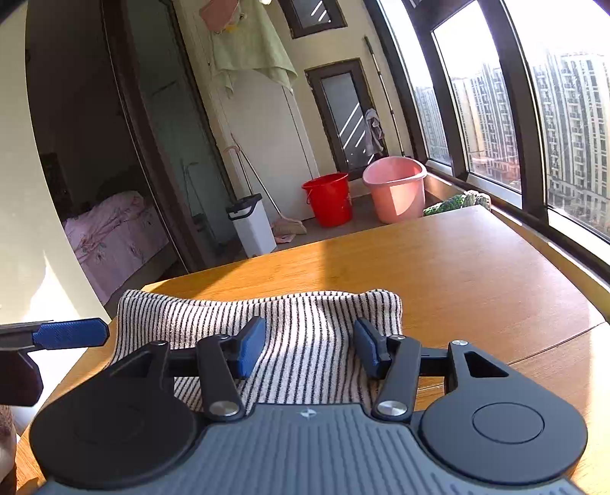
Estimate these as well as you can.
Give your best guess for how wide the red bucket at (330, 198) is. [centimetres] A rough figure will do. 28 centimetres
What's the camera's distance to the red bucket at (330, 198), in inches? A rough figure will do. 75 inches
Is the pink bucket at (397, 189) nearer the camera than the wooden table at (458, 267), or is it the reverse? the wooden table
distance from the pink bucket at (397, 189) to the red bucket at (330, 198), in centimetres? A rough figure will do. 49 centimetres
